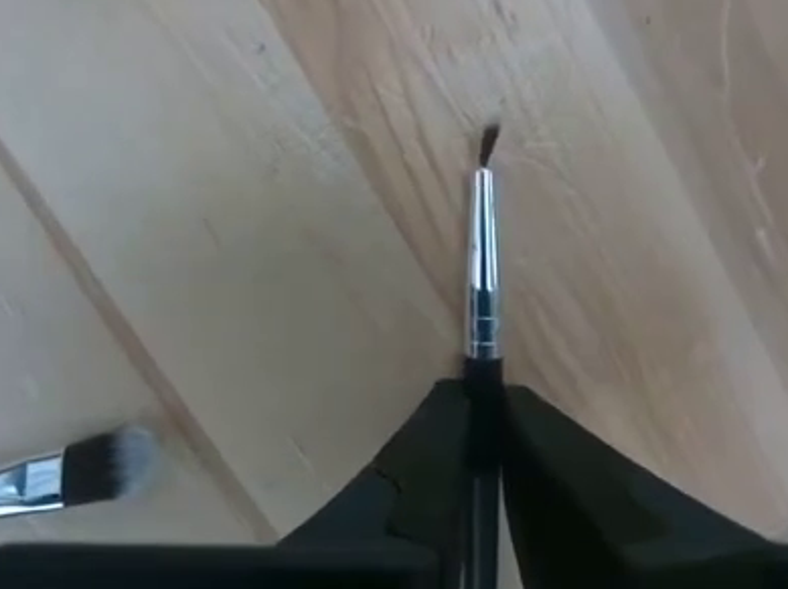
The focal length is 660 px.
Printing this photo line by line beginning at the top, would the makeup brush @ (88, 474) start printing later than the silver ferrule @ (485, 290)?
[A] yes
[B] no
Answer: [A] yes
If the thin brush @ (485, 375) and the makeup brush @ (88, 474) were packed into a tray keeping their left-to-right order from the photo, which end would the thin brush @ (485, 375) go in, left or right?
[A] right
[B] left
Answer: [A] right
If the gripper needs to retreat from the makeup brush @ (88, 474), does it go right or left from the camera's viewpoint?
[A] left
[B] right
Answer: [B] right
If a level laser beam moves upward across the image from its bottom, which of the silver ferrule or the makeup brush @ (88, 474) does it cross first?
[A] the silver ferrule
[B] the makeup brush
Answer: [B] the makeup brush
